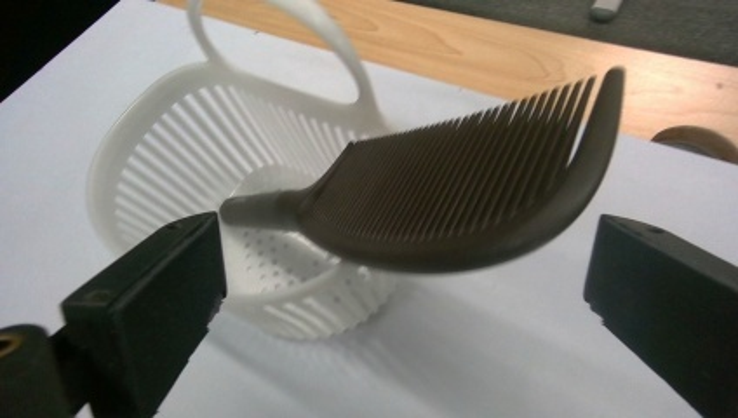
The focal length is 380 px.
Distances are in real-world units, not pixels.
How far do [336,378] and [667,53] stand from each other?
4.248 ft

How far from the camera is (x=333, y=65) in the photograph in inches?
12.07

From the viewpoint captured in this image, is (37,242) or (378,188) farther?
(37,242)

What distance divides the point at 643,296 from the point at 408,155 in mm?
70

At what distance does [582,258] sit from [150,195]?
0.736 ft

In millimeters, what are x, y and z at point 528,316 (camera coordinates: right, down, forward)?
(80, 54, 189)

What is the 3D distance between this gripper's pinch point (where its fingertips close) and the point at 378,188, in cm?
1.5

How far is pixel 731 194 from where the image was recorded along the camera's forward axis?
0.199m

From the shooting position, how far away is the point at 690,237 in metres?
0.192

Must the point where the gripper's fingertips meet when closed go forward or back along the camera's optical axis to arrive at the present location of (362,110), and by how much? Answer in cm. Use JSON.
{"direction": "forward", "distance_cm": 3.5}

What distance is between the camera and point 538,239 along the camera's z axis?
0.070 metres

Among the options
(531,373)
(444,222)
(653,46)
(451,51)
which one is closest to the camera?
(444,222)

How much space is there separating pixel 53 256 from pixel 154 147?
0.151 metres

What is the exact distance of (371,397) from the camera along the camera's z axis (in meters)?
0.185

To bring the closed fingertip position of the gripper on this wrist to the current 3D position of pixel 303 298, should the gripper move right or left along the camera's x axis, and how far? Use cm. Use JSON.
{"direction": "left", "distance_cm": 3.1}

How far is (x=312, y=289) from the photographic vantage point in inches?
4.85

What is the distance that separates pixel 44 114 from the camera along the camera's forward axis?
34.6 cm

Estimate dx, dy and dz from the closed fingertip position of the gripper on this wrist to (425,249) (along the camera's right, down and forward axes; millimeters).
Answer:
(4, 3, -26)

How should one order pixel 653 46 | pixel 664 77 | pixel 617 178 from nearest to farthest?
pixel 617 178 → pixel 664 77 → pixel 653 46

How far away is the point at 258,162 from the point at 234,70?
7.7 cm

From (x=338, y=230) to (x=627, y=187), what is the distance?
181 millimetres

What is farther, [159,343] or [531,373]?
[531,373]

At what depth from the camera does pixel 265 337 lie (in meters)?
0.209

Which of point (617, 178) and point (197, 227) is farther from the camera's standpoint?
point (617, 178)

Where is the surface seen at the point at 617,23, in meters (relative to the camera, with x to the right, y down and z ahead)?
(0.739, -0.550, 1.115)

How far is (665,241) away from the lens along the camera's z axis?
0.257 ft

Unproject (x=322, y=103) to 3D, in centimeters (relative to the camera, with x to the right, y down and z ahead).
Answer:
(-1.9, -4.3, 15.6)
